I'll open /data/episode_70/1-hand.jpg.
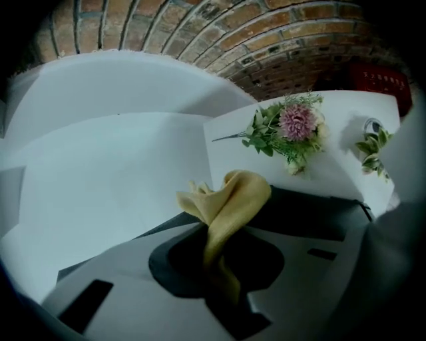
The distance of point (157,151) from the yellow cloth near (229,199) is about 25.7 cm.
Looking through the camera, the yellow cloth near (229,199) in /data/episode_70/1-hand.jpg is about 9.3 cm away.
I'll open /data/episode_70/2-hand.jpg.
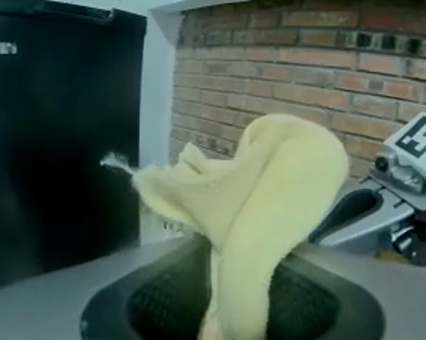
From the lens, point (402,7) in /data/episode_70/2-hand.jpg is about 36.8 cm away.
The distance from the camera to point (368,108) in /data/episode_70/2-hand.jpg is 51.6 cm.
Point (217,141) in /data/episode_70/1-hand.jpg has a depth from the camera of 35.0 cm.
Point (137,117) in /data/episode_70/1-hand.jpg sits 20.2 cm from the camera.
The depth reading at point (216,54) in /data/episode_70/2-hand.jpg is 76.1 cm.
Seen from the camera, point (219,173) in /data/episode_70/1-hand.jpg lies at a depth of 38.8 cm.
